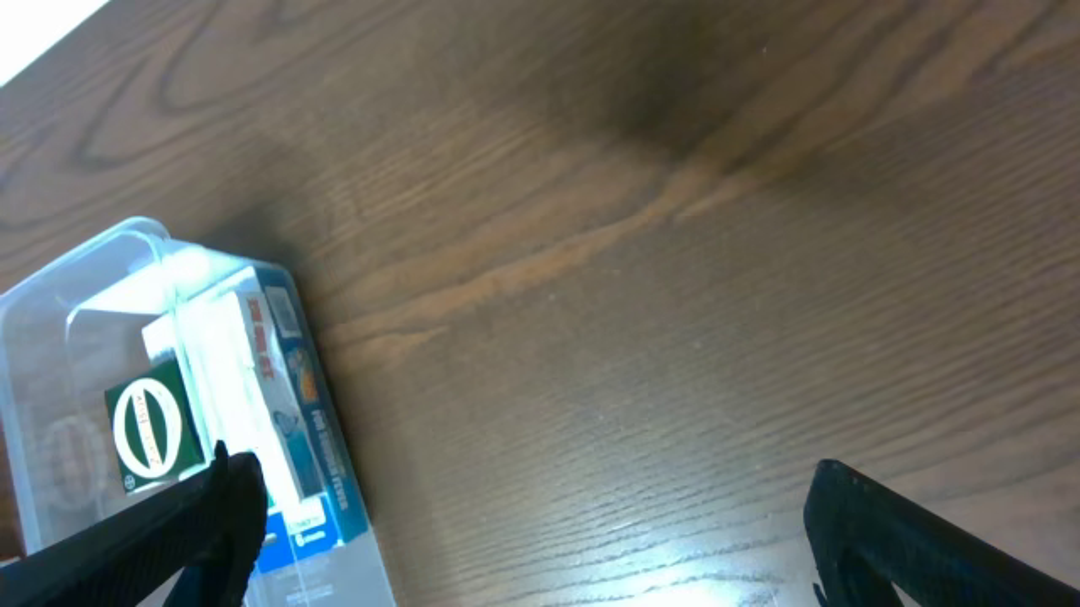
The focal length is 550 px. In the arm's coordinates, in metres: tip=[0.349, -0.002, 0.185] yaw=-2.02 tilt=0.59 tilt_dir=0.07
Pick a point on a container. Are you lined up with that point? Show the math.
Container: at (137, 279)
Spot straight below the gripper: (655, 397)
Offset right in the picture ≈ -0.275 m
Offset up in the picture ≈ 0.059 m
Picture right, in the arm's axes = (cos(yaw), sin(yaw)) = (cos(-2.02), sin(-2.02)) = (-0.434, -0.901)
Picture up, in the arm's axes = (-sin(yaw), cos(yaw)) = (0.901, -0.434)
Move = offset right · picture right + offset up · picture up = -0.275 · (-0.434, -0.901) + 0.059 · (0.901, -0.434) = (0.173, 0.222) m
Goal = tip + move = (0.349, -0.002) + (0.173, 0.222) = (0.522, 0.220) m
Length of the move = √(0.173² + 0.222²) = 0.281 m
Lined up (within 0.02 m)? 0.281 ≥ 0.02, so no
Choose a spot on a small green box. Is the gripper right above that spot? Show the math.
Small green box: at (156, 439)
Spot straight below the gripper: (655, 397)
Offset right in the picture ≈ -0.269 m
Offset up in the picture ≈ -0.030 m
Picture right, in the arm's axes = (cos(yaw), sin(yaw)) = (cos(-2.02), sin(-2.02)) = (-0.434, -0.901)
Picture up, in the arm's axes = (-sin(yaw), cos(yaw)) = (0.901, -0.434)
Move = offset right · picture right + offset up · picture up = -0.269 · (-0.434, -0.901) + (-0.030) · (0.901, -0.434) = (0.090, 0.255) m
Goal = tip + move = (0.349, -0.002) + (0.090, 0.255) = (0.439, 0.253) m
Length of the move = √(0.090² + 0.255²) = 0.270 m
Lined up (within 0.02 m)? 0.270 ≥ 0.02, so no
